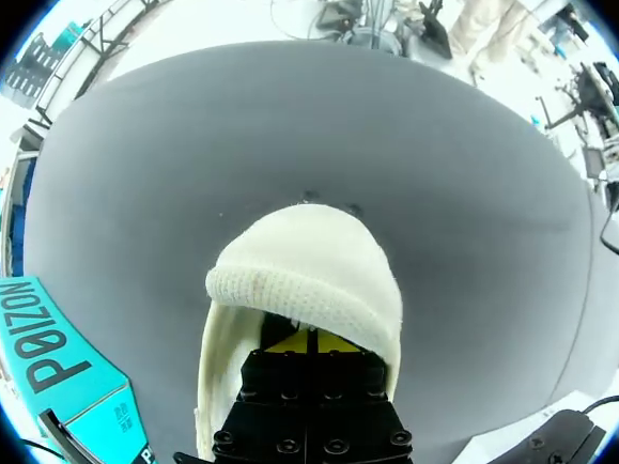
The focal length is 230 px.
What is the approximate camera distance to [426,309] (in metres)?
0.14

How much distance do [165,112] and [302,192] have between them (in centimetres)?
17.8

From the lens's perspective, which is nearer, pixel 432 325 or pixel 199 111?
pixel 432 325

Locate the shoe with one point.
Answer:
(303, 284)

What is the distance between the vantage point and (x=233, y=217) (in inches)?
6.30

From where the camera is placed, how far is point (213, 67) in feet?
0.59

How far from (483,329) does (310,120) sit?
230 millimetres

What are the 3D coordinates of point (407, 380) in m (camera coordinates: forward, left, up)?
(0.140, -0.079, -0.118)

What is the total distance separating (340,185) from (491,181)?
14.1 centimetres

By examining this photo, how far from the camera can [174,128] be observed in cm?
17.3

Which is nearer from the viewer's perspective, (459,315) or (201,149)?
(459,315)

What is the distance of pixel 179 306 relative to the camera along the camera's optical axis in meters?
0.16

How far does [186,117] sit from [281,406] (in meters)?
0.23

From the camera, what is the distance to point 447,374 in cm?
13.7

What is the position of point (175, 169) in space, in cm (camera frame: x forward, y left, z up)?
(16.8, 11.7, 5.6)

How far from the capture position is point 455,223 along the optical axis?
0.490 feet

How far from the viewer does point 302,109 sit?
16.6 cm
